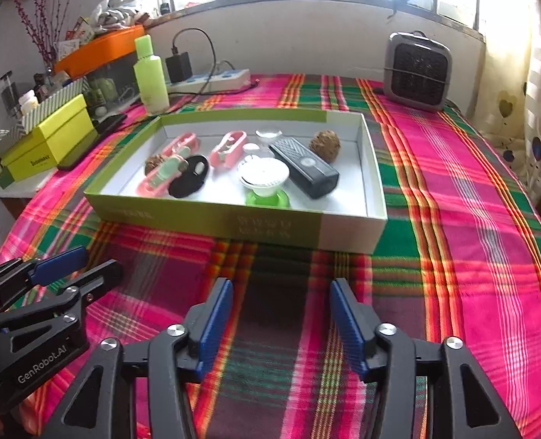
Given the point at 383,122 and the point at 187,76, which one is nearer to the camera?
the point at 383,122

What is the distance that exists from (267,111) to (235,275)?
0.17 metres

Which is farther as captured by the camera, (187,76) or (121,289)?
(187,76)

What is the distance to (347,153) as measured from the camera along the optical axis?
22.2 centimetres

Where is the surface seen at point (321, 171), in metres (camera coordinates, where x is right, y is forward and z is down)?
(0.038, 0.171, -0.036)

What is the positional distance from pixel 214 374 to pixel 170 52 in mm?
750

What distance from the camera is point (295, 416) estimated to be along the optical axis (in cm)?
8.7

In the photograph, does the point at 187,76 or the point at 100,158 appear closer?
the point at 100,158

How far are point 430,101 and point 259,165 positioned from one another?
1.119ft

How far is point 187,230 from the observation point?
0.17 meters

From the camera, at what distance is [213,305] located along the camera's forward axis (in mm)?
93

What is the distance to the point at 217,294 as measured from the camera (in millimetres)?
101

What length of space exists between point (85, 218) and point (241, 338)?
210 mm

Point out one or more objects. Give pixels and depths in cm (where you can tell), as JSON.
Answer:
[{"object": "black oval case", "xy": [190, 178], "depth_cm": 18.5}, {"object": "yellow box", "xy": [49, 143]}, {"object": "power strip", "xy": [214, 81], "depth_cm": 39.6}, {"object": "shallow green box", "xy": [211, 216], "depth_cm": 14.9}, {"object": "grey heater", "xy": [418, 70], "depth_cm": 27.1}, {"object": "white-and-green suction cup", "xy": [265, 182], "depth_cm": 15.2}]

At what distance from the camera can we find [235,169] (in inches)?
8.57

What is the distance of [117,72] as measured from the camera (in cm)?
43.7

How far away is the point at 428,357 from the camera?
59 millimetres

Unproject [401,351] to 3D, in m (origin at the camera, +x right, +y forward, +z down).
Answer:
(0.043, 0.060, 0.043)
